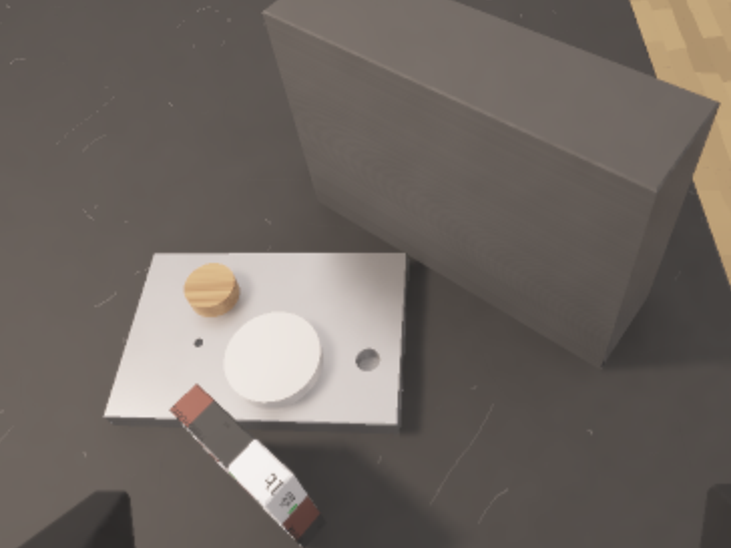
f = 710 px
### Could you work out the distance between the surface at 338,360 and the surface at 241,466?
Approximately 87 mm

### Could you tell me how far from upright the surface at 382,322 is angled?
Approximately 90 degrees

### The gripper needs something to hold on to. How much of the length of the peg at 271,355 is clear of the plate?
Approximately 8 mm

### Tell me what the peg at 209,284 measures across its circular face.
Approximately 25 mm

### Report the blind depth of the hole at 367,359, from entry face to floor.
Approximately 8 mm

